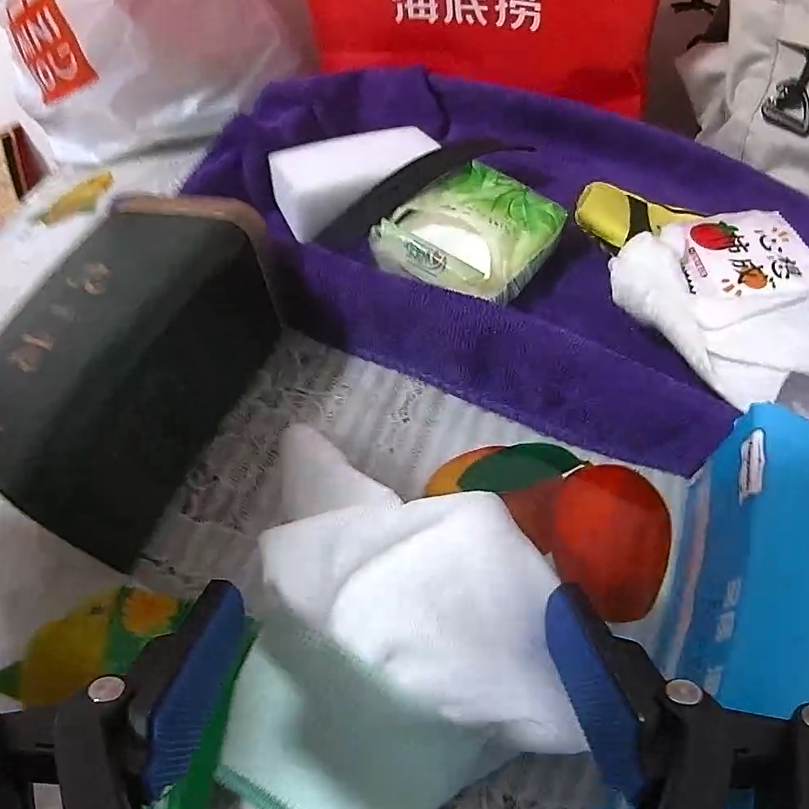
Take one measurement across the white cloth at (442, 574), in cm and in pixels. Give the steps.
Real size ≈ 5.1 cm
Edge pixels: (393, 683), (479, 492)
Size in pixels = √((479 - 393)² + (683 - 492)²) = 209 px
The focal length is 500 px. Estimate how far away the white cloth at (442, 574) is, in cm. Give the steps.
Distance = focal length × real size / size in pixels = 500 × 5.1 / 209 = 12.2 cm
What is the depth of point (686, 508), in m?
0.150
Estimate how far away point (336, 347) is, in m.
0.192
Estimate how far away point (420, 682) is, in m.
0.106
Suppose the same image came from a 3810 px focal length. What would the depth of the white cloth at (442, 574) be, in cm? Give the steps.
Distance = focal length × real size / size in pixels = 3810 × 5.1 / 209 = 93.0 cm
